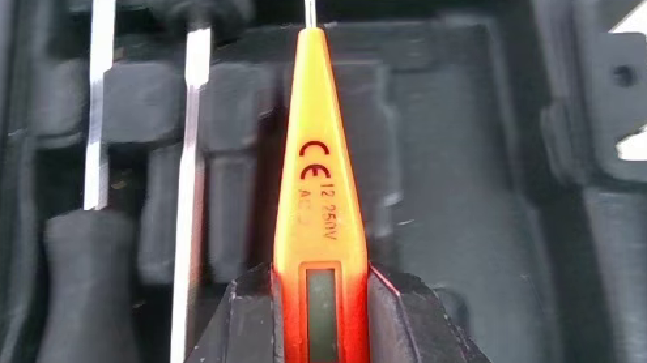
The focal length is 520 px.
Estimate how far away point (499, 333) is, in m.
0.12
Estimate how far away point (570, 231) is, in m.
0.11
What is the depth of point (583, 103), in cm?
10.3
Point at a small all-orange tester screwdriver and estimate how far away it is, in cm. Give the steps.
Position in the image: (320, 261)
Endpoints: (275, 257), (366, 253)
Apparent size = √((366 - 275)² + (257 - 253)²) = 91 px
Actual size ≈ 1.6 cm
Depth = focal length × actual size / apparent size = 520 × 1.6 / 91 = 9.1 cm
